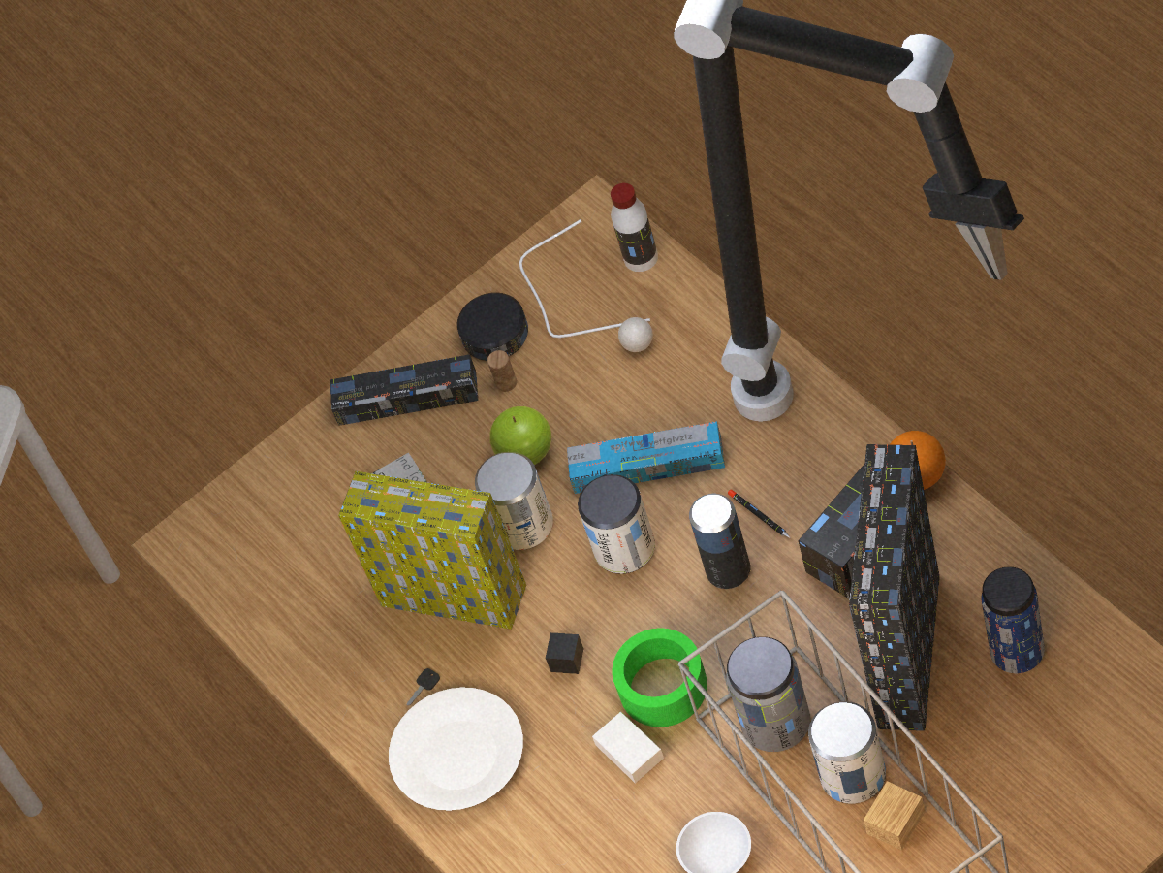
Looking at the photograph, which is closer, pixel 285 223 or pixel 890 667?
pixel 890 667

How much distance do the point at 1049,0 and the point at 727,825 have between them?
1.874m

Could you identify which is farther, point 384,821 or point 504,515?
point 384,821

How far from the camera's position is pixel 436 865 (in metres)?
3.645

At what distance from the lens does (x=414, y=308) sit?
192.77 inches

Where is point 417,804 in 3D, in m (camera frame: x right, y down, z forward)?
(-0.187, 0.420, 3.691)

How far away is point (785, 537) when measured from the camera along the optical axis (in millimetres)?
3794

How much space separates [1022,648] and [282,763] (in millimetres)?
1308

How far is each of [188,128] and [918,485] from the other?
2.007m

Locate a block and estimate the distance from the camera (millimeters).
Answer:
(894, 815), 3534 millimeters

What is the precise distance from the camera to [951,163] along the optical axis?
3.410 meters

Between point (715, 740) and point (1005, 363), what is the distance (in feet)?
3.861

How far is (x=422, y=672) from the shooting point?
3.782 meters

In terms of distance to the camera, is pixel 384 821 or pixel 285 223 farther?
pixel 285 223

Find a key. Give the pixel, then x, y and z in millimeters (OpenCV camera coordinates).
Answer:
[424, 683], at (-183, 288, 3773)

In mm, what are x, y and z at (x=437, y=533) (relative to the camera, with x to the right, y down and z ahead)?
(-162, 110, 3642)

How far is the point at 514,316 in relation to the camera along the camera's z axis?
4.000m

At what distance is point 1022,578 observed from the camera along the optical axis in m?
3.540

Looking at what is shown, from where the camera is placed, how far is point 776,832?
3.588 meters
